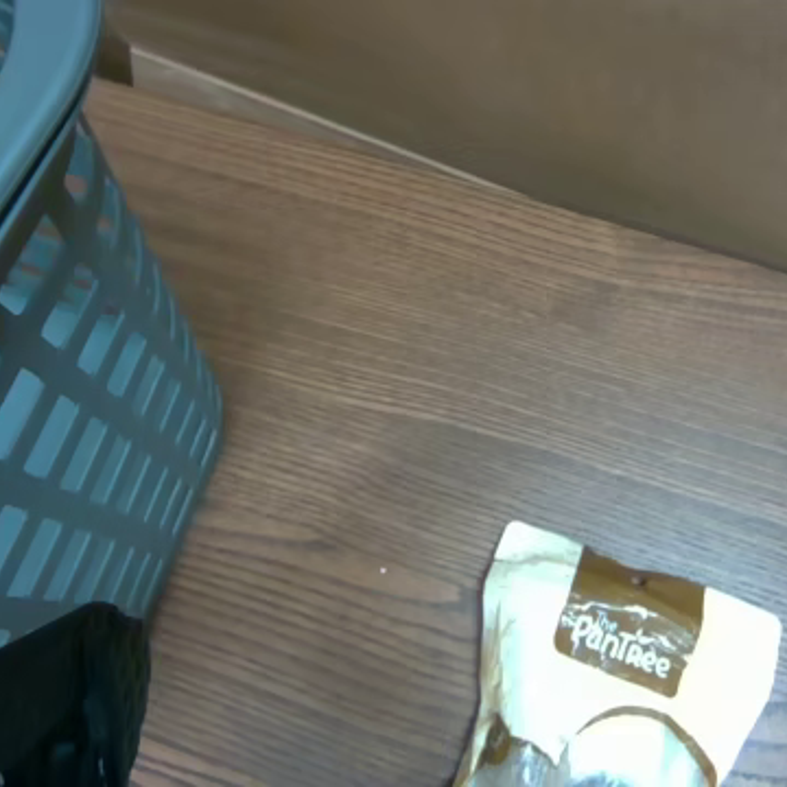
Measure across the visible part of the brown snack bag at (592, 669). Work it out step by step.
Physical span ≈ 14.9 cm
Opposite edges: (481, 653), (769, 696)
Span in pixels = √((769 - 481)² + (696 - 653)²) = 291 px
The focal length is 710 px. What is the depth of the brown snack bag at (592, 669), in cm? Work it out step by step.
Depth = focal length · physical span / span in pixels = 710 · 14.9 / 291 = 36.4 cm
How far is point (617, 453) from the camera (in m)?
0.419
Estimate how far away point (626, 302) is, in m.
0.455
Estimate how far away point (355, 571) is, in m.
0.393
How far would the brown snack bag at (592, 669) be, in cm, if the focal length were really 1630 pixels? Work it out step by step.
Depth = focal length · physical span / span in pixels = 1630 · 14.9 / 291 = 83.5 cm
